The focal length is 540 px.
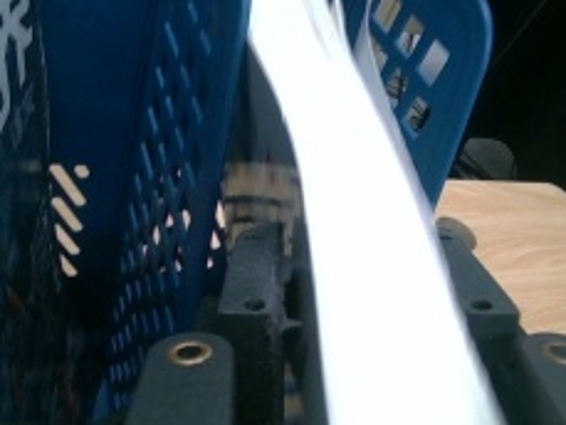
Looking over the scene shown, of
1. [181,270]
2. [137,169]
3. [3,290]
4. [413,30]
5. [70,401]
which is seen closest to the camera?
[3,290]

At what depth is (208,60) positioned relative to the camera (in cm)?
14.9

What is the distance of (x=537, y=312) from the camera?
51.5 centimetres

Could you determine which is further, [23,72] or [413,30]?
[413,30]

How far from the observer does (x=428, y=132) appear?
19.3 cm

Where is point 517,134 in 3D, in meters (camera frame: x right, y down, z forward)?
(0.743, -0.246, 1.699)

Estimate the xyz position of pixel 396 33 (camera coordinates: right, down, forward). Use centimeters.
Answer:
(4.4, -6.9, 21.0)

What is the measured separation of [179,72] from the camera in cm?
18.0

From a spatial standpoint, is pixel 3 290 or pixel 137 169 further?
pixel 137 169

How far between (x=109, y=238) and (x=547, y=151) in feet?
5.237

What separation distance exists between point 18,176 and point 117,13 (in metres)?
0.074

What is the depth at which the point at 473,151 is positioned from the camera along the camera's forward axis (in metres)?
1.803

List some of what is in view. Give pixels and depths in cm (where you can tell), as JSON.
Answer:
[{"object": "perforated blue divider", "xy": [161, 189], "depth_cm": 20.5}, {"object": "pale slab", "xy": [369, 312]}]

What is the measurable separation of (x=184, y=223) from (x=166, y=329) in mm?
46

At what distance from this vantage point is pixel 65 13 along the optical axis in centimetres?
19.9

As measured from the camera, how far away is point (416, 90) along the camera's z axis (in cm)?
19.9

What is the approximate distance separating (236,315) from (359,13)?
0.603 feet

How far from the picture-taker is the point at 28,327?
19.5 cm
